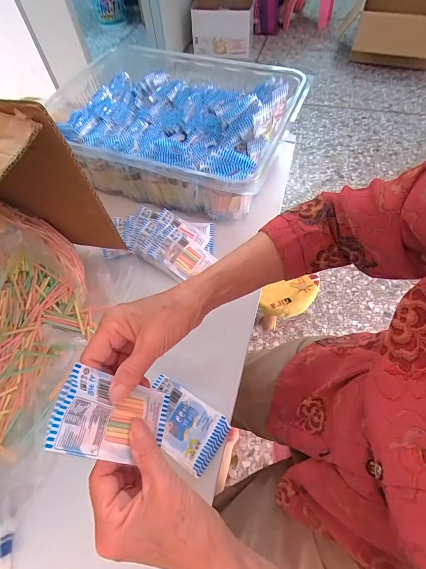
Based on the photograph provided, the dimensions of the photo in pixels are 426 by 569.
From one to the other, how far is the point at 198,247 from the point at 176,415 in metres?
0.26

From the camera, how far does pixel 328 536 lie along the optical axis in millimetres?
399

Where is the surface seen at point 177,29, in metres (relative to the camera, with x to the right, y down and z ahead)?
(-0.259, -1.855, 2.171)

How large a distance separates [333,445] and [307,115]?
2.26m

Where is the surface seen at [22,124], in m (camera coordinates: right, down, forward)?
(-0.192, -0.161, 0.300)

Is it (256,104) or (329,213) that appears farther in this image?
(256,104)

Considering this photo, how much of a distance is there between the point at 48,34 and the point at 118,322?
5.254ft

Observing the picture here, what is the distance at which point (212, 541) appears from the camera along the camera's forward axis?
8.32 inches

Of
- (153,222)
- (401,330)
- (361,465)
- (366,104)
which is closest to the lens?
(401,330)

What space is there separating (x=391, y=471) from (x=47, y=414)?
39.6 centimetres

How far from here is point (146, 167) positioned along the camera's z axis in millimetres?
461

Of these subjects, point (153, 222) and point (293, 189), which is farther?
point (293, 189)

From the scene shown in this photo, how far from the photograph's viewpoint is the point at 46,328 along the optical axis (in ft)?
1.44

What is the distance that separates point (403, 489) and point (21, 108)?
48.7 centimetres

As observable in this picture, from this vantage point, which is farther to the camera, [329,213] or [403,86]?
[403,86]

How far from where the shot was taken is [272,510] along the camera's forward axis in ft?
1.51

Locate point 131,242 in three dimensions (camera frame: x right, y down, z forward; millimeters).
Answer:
(-140, -72, 511)

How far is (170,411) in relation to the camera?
38.1 cm

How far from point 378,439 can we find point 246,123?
0.49 m

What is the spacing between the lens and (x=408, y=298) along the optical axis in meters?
0.26

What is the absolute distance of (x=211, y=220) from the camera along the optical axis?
553mm

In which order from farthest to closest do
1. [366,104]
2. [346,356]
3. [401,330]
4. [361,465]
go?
[366,104] > [346,356] > [361,465] > [401,330]

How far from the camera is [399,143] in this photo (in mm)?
1770
